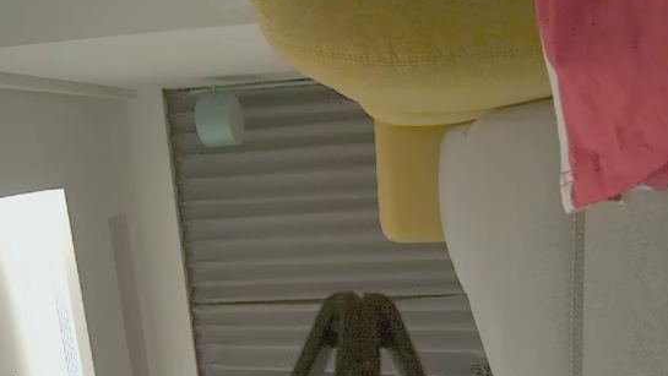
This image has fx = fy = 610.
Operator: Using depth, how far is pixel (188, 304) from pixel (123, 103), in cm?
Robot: ~136.6 cm
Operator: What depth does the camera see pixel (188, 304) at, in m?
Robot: ~4.083 m
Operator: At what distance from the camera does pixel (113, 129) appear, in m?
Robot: ~3.970 m
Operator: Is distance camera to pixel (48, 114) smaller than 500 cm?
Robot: yes
